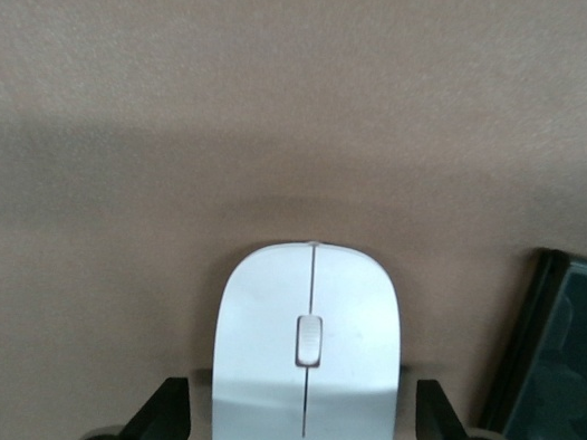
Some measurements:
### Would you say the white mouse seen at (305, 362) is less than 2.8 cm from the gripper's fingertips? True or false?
false

